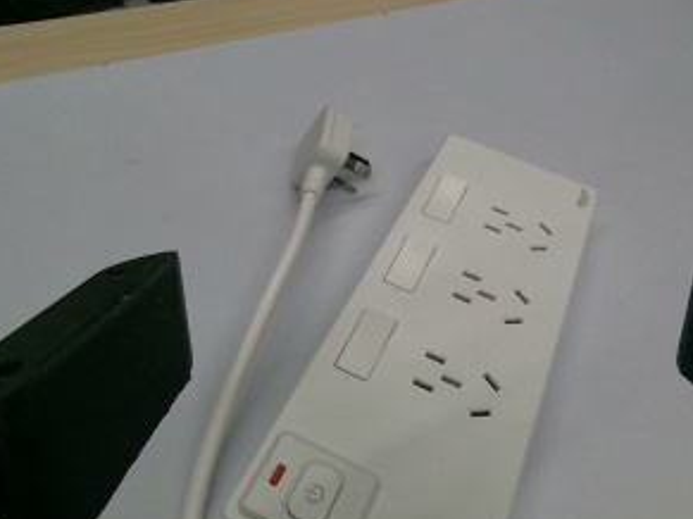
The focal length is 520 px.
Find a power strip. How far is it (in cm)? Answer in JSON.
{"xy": [384, 472], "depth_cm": 17.4}
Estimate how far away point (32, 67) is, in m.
0.309
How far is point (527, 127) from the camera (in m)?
0.333
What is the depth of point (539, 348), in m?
0.209
